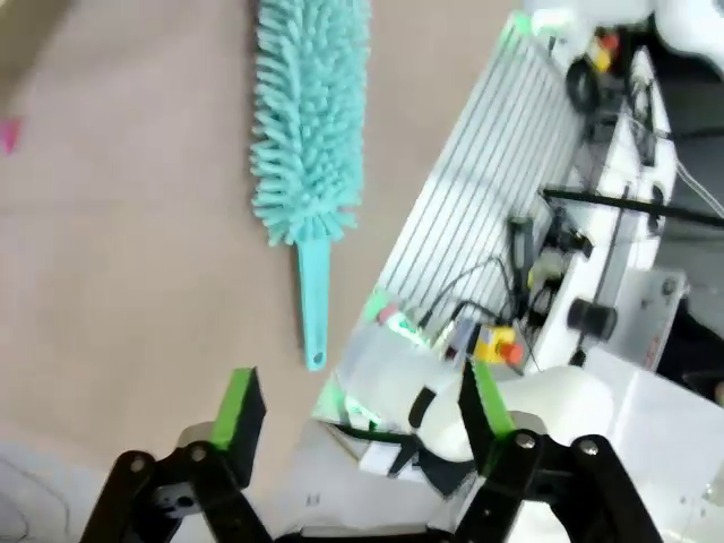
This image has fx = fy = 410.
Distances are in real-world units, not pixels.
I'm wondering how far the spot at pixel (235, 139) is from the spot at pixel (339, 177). 10.2 cm
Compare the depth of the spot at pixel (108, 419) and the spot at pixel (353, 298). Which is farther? The spot at pixel (353, 298)
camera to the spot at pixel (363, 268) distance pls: 45.7 cm
